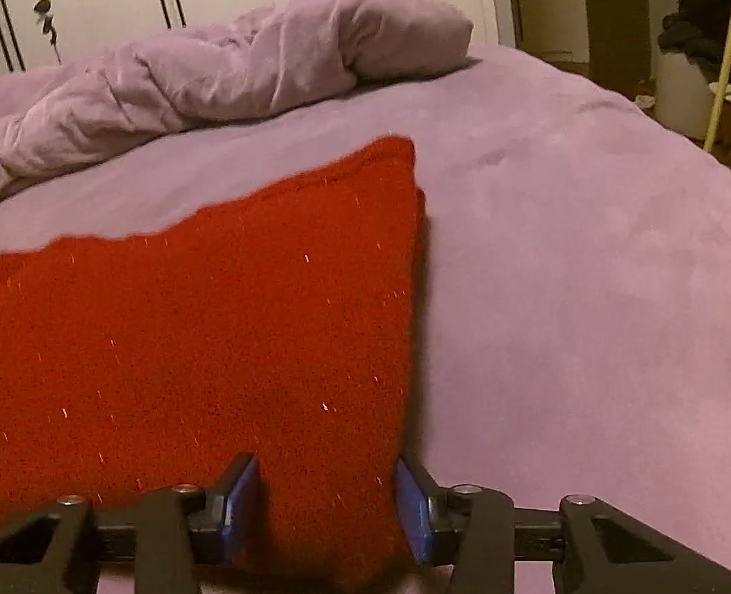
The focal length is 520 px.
<question>In this picture, how far from the camera is the point at x=654, y=343 in centimeters?</question>
<answer>20.8 cm</answer>
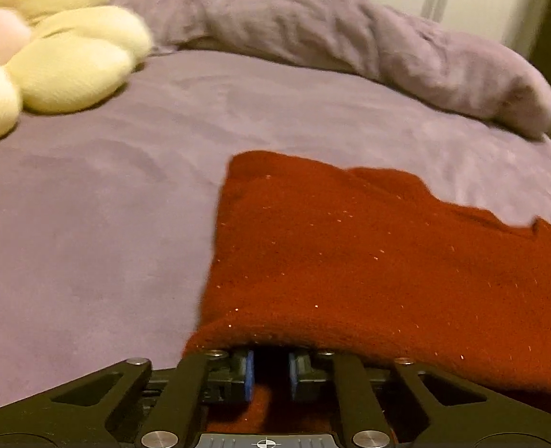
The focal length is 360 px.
<question>In this picture, how far from the camera is the point at x=508, y=84 in centimeters?</question>
<answer>60.1 cm</answer>
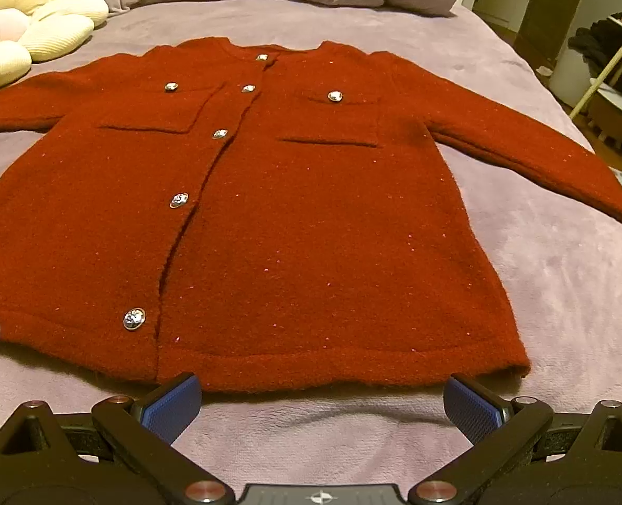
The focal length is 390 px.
<question>In this picture, how far from the camera is the point at x=621, y=436 in centimeters?</question>
<answer>6.1 cm</answer>
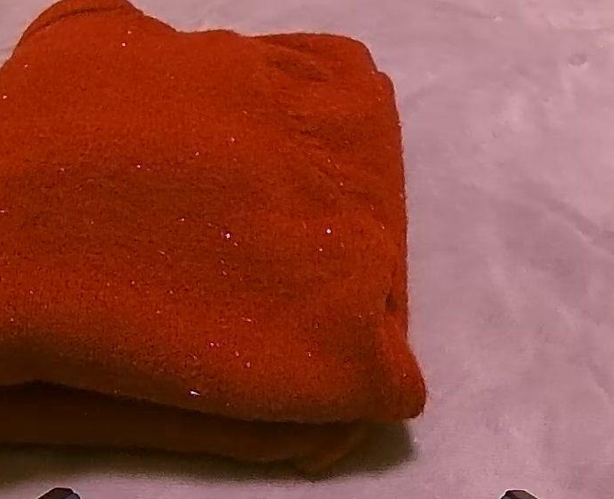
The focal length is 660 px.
<question>In this picture, how far from the camera is the point at x=392, y=308 in centimeters?</question>
<answer>25.8 cm</answer>
